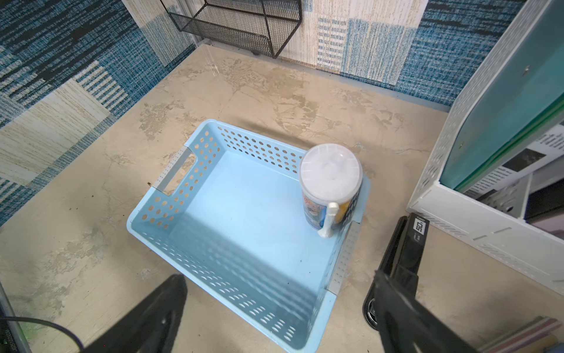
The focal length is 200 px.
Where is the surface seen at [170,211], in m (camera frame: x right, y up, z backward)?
(-0.191, -0.060, -0.348)

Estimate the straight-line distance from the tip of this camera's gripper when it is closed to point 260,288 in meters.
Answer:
0.235

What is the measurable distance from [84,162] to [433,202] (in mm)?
726

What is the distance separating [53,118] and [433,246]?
2.748ft

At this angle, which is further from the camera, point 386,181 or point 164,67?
point 164,67

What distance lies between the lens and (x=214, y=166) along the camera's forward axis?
0.411m

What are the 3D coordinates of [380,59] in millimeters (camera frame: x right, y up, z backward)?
(223, 235, -432)

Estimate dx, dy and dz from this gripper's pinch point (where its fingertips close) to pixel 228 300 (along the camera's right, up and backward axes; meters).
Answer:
(-0.058, -0.084, -0.131)

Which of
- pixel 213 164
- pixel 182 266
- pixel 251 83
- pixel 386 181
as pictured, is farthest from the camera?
pixel 251 83

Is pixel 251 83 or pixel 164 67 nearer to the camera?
pixel 251 83

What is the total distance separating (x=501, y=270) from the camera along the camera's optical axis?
0.265 metres

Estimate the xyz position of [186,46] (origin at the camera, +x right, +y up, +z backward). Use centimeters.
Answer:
(-31.9, 41.2, -68.5)

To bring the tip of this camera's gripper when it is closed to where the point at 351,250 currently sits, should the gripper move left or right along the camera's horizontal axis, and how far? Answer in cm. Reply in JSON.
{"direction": "right", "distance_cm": 8.3}

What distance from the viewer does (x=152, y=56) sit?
23.97 inches

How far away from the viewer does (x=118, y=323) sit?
65 mm

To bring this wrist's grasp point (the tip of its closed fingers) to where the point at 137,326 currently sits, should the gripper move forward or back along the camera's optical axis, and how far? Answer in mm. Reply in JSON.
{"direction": "back", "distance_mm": 29}

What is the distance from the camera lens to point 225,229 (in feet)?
1.151

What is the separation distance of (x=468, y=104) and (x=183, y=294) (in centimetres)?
41.0

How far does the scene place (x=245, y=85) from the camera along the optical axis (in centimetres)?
52.5

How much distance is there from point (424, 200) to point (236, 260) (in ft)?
0.959

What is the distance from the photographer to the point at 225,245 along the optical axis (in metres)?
0.338

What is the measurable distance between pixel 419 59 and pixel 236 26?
471 millimetres

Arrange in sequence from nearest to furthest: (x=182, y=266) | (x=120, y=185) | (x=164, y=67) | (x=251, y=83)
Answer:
(x=182, y=266) < (x=120, y=185) < (x=251, y=83) < (x=164, y=67)

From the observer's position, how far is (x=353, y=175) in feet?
0.663

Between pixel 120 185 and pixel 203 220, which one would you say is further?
pixel 120 185

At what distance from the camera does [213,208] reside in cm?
37.3

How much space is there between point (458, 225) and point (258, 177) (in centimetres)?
31.2
